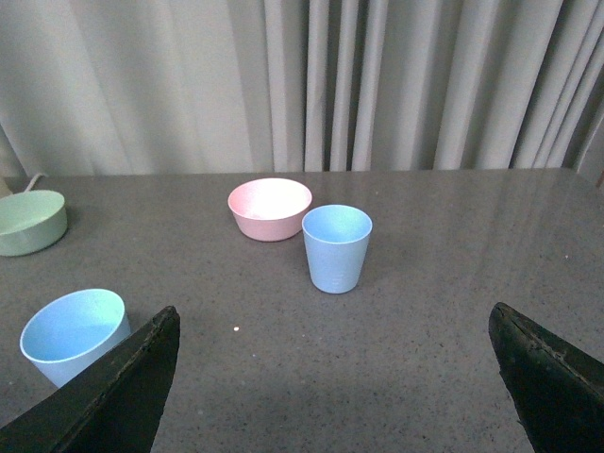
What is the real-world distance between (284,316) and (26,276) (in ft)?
1.12

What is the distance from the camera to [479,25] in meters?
0.56

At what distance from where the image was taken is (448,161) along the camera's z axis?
0.71 meters

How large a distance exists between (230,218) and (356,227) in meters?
0.23

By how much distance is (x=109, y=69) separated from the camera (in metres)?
0.62

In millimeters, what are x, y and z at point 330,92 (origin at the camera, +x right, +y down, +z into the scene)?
(48, -236, 637)

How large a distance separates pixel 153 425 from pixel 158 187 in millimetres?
653

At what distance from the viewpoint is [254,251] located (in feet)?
1.68

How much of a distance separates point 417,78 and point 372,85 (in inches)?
3.23

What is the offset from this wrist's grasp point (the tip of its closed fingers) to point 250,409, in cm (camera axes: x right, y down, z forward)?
(-5.2, 13.0, 22.0)

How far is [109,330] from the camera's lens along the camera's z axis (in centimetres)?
34.5

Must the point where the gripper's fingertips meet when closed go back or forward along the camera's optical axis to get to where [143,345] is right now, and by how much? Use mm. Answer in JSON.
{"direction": "back", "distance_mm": 20}

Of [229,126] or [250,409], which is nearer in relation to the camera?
[250,409]

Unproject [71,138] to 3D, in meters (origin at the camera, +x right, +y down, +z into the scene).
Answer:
(-0.441, -0.177, 0.711)

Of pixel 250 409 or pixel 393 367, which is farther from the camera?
pixel 393 367

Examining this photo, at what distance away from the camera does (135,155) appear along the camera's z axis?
72.0 cm

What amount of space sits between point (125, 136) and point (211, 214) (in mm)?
258

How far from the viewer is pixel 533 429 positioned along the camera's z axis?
0.275ft

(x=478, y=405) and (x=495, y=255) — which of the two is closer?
(x=478, y=405)

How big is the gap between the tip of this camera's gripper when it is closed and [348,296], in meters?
0.34

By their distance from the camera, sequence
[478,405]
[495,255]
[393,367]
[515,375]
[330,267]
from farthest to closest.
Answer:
[495,255] → [330,267] → [393,367] → [478,405] → [515,375]

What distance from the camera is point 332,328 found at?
39.3cm

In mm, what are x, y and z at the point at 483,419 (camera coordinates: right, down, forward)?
(150, 156, 308)

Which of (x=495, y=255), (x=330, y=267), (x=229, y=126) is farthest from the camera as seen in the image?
(x=229, y=126)

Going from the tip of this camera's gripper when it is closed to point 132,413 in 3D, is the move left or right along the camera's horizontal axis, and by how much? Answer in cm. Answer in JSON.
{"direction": "left", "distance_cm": 4.2}

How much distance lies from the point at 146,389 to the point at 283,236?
17.48 inches

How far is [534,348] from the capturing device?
8.1cm
